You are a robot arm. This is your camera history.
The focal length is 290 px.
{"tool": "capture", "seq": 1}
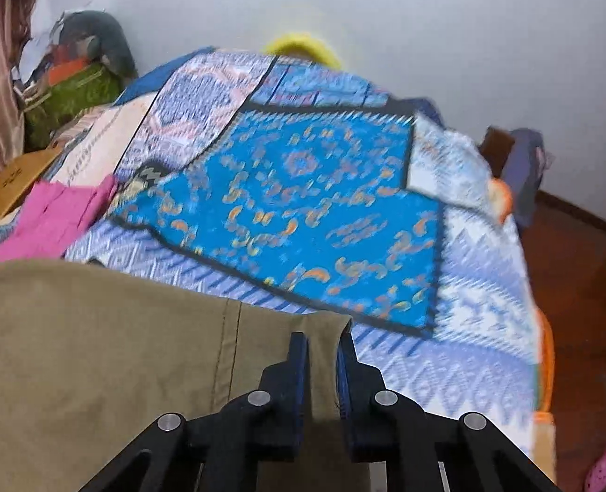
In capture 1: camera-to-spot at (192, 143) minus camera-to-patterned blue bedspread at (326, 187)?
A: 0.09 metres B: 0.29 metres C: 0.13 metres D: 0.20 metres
A
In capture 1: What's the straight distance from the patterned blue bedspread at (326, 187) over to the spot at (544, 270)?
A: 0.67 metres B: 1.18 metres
B
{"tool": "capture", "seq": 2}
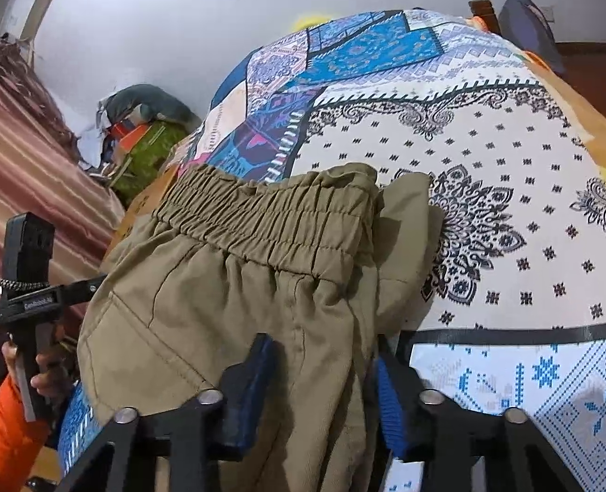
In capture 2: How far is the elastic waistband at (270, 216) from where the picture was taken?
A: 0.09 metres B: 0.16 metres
B
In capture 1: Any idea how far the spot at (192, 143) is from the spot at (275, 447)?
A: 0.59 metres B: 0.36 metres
B
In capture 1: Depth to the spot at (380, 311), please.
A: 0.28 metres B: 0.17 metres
B
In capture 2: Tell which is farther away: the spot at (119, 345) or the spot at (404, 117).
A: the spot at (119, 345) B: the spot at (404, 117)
B
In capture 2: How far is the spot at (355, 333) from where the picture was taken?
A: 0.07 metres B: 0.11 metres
B
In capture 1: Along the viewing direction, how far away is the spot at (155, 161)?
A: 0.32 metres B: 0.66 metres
A
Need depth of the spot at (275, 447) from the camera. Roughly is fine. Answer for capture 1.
0.06 metres.
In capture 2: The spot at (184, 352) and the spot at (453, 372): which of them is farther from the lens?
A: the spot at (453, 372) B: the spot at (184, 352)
B
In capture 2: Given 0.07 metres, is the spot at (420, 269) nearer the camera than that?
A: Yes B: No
B
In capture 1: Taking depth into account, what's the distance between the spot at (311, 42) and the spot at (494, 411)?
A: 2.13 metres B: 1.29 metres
B
